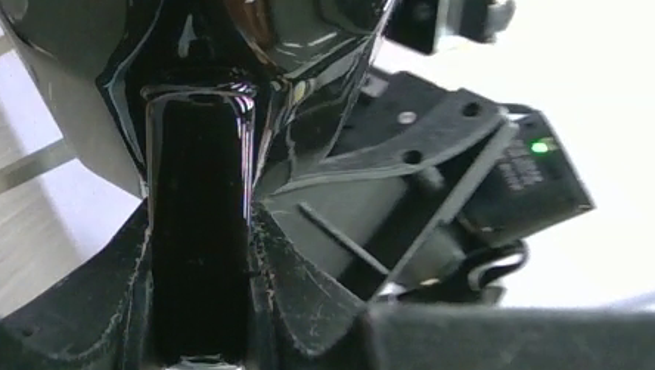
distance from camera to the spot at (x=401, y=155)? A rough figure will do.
About 244 mm.

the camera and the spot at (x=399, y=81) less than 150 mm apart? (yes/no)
no

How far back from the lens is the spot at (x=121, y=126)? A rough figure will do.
The camera is 98 mm from the spot at (x=121, y=126).

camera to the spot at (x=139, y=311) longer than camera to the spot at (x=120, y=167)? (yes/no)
no

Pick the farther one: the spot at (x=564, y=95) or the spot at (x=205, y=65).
That would be the spot at (x=564, y=95).

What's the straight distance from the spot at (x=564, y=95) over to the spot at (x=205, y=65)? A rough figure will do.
774 mm or so.

